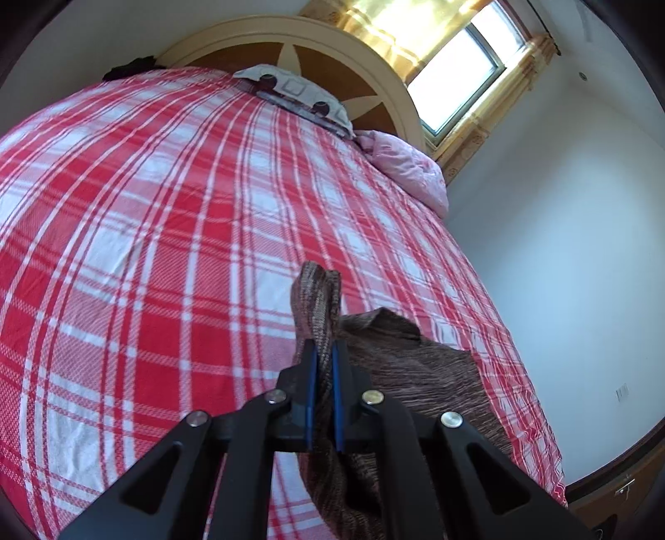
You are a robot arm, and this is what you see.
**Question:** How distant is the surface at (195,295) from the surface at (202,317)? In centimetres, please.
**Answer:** 2.1 cm

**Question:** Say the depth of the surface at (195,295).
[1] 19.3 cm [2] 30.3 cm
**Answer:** [1] 19.3 cm

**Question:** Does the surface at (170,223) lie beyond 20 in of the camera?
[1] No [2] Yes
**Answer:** [1] No

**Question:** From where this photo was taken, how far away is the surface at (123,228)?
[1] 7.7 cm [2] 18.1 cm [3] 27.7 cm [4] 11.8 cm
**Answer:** [2] 18.1 cm

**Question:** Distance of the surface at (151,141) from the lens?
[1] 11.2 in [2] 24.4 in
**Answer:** [1] 11.2 in

